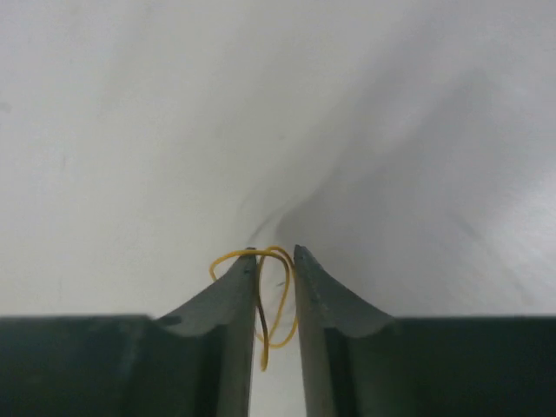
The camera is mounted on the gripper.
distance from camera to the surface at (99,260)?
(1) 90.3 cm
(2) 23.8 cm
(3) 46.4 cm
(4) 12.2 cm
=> 2
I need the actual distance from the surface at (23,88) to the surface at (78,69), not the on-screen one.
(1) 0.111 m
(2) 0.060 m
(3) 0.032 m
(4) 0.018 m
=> 2
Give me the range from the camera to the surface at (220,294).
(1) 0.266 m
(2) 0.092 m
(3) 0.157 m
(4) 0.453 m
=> 2
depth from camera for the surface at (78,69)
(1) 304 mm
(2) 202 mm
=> 2
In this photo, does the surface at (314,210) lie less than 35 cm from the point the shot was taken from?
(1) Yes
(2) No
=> 1
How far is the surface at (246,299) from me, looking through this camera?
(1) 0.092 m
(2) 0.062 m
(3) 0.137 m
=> 1
